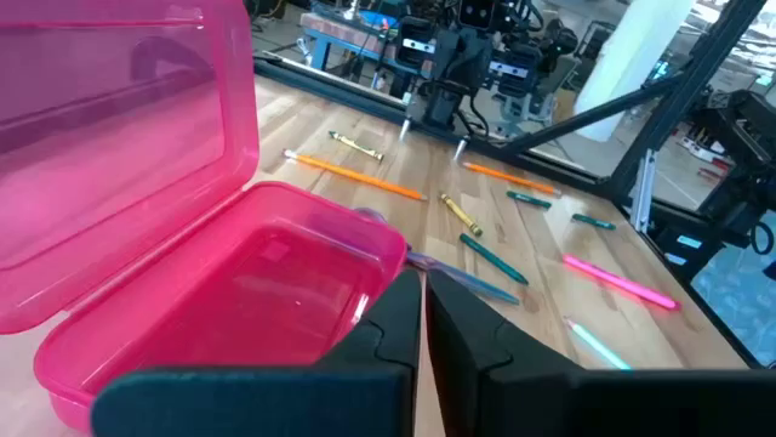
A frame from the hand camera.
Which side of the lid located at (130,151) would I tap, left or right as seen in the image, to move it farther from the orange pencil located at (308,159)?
right
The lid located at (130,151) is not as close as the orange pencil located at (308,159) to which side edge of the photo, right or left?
right
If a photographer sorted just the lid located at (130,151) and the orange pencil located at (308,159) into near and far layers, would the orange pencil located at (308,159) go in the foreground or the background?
the background
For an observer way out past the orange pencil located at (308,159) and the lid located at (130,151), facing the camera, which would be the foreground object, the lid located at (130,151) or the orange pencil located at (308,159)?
the orange pencil
